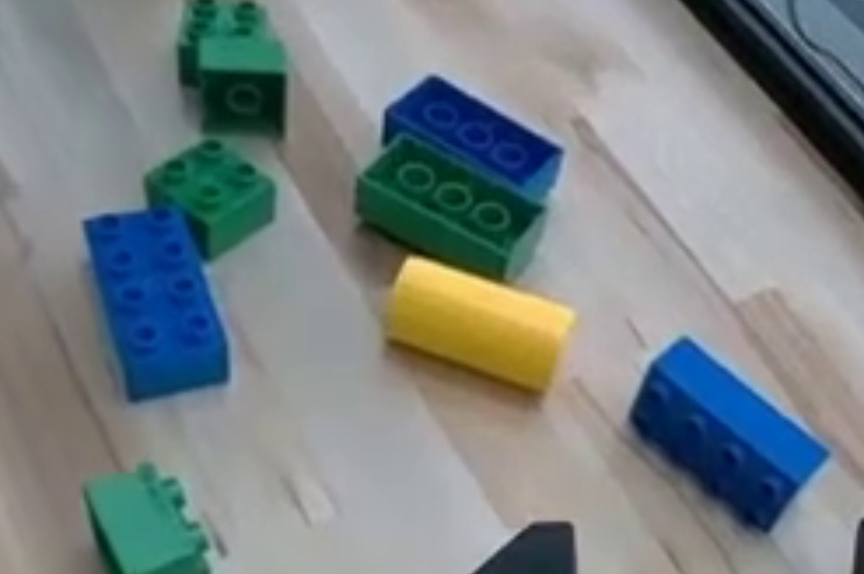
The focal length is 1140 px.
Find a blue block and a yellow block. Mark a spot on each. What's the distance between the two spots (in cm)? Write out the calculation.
Blue block: pixel (704, 414), depth ≈ 37.4 cm
Yellow block: pixel (480, 323), depth ≈ 38.3 cm
Difference in the image plane ≈ 8.0 cm
Depth difference = 38.3 − 37.4 = 0.9 cm
Distance = √(difference in the image plane² + depth difference²) = √(8.0² + 0.9²) = 8.1 cm
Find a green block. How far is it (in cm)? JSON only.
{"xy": [152, 544], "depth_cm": 30.4}
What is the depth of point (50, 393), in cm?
35.7
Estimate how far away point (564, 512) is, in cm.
37.5
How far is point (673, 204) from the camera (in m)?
0.477
